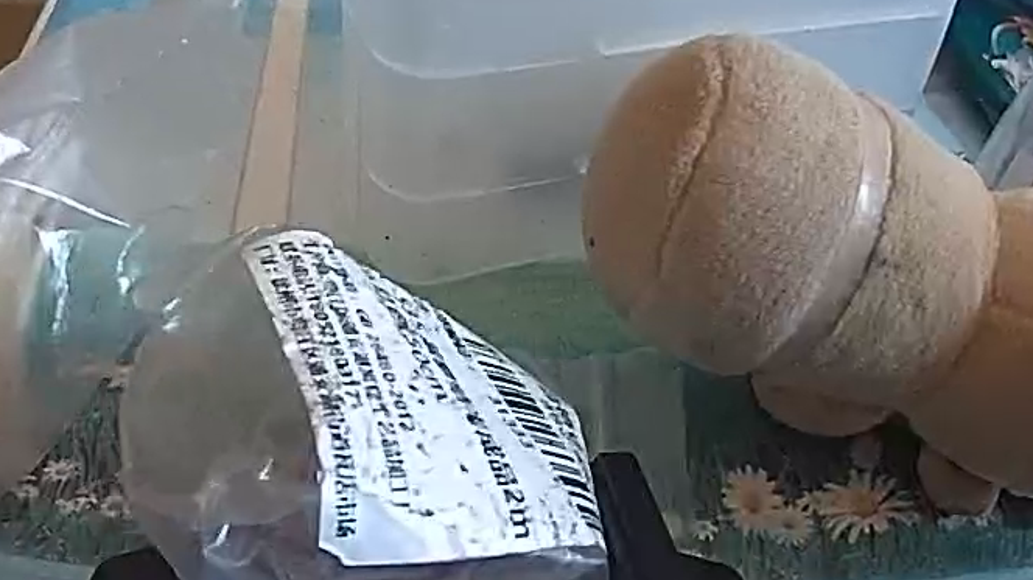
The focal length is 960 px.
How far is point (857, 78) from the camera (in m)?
0.155
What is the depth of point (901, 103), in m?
0.165
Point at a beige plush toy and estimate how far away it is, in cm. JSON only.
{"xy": [781, 232], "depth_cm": 10.7}
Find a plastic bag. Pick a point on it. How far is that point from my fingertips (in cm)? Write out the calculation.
Where the fingertips would meet: pixel (411, 478), depth: about 13.1 cm
Plastic bag: pixel (349, 478), depth: about 8.2 cm
Forward = object depth - fingertip depth = 8.2 - 13.1 = -4.9 cm
Right of the fingertips: about -0.5 cm
Down from the fingertips: about -1.3 cm
Distance = sqrt(forward^2 + right^2 + down^2) = sqrt((-4.9)^2 + (-0.5)^2 + (-1.3)^2) = 5.1 cm
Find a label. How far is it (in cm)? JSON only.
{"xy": [445, 450], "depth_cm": 8.8}
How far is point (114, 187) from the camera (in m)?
0.141
